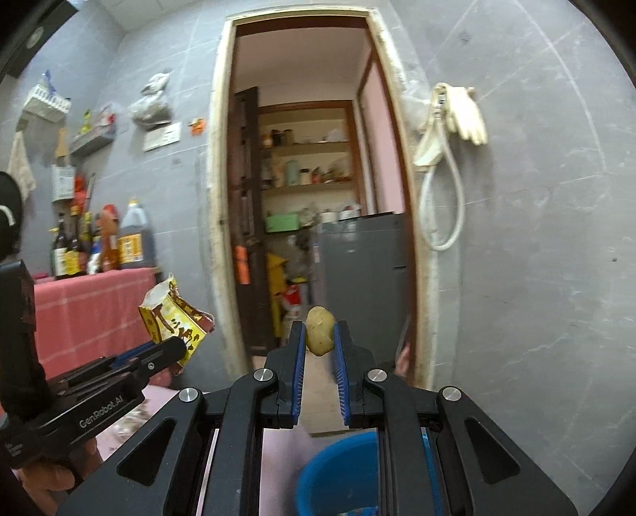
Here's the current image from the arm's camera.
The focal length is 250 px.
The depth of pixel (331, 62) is 1.52 meters.
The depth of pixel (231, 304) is 0.81 meters.
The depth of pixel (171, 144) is 0.72 meters.
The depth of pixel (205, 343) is 0.78 meters.
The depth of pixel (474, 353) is 0.67 meters.
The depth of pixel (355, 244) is 1.15 meters.
